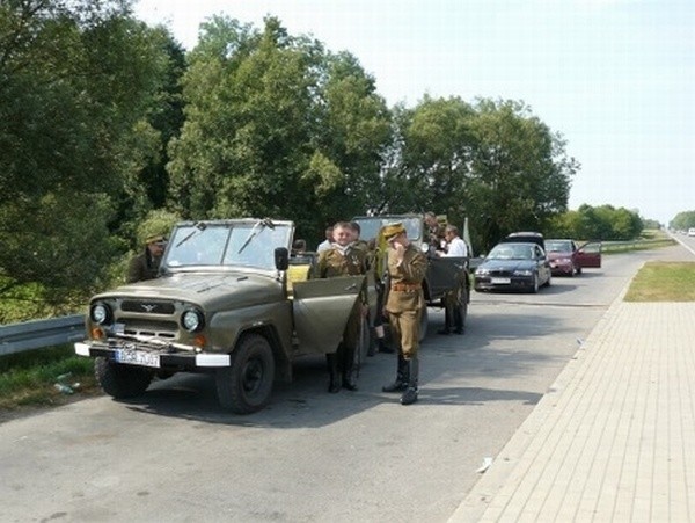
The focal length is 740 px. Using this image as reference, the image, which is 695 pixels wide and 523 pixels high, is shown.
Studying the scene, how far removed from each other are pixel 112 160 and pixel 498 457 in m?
10.2

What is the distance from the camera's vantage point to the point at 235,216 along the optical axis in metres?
36.8

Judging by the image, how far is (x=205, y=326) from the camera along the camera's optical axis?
6816 mm

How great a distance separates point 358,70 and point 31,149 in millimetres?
46610

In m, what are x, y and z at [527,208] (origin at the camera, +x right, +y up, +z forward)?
(14.24, 4.21, 58.16)

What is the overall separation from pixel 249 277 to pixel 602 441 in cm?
392

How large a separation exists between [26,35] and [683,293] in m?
16.9

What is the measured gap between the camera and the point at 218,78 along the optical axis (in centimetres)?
4081

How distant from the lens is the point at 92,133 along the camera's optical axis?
12.8 meters

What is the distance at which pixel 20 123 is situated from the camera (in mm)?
11461

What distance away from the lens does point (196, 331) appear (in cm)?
685

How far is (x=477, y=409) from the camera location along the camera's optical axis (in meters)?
7.68

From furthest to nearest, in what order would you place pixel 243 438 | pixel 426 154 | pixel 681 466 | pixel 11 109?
1. pixel 426 154
2. pixel 11 109
3. pixel 243 438
4. pixel 681 466

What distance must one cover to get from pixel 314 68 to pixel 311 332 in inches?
1581

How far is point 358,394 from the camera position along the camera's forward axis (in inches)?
329

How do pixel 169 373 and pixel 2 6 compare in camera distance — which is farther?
pixel 2 6

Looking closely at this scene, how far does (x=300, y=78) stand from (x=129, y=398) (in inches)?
1335

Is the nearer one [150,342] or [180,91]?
[150,342]

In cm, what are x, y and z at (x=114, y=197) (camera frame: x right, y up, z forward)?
(-477, 130, 1503)

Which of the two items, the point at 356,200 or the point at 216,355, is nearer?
the point at 216,355

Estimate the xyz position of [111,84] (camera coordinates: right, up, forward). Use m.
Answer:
(-4.56, 3.43, 14.23)

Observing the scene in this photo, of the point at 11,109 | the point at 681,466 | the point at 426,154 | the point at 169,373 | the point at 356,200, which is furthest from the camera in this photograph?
the point at 426,154

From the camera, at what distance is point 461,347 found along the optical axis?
39.0 feet
